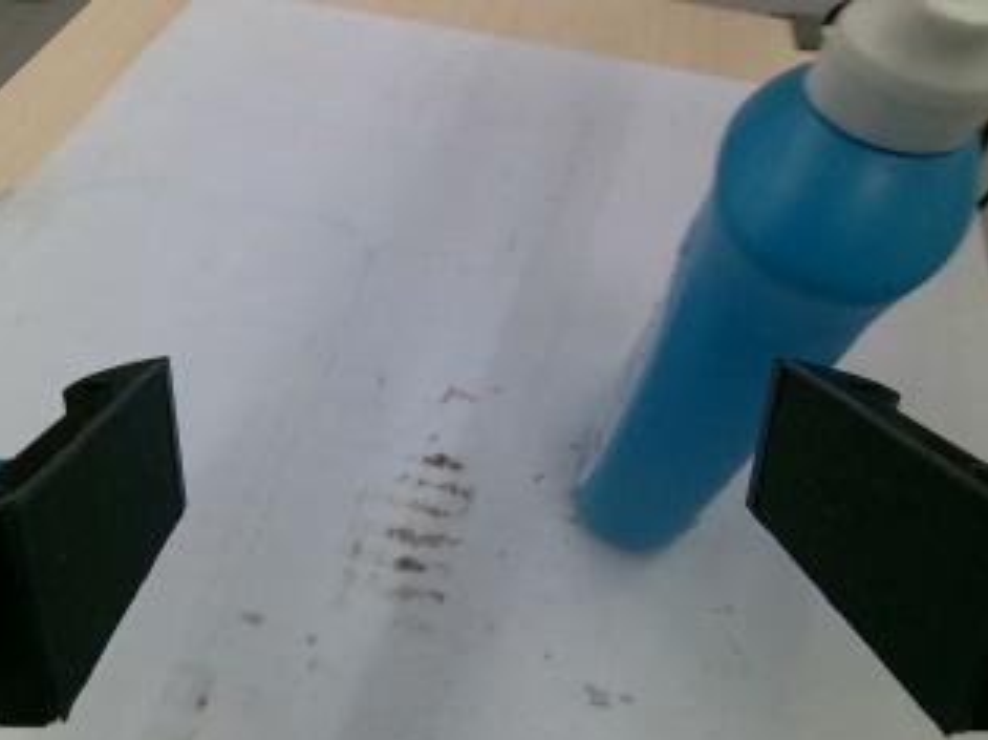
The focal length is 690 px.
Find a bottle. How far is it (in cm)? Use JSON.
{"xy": [838, 206], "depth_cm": 13.2}
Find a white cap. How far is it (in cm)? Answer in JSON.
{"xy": [923, 64], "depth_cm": 12.0}
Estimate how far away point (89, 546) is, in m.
0.080
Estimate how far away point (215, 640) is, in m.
0.245
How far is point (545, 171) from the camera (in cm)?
37.8
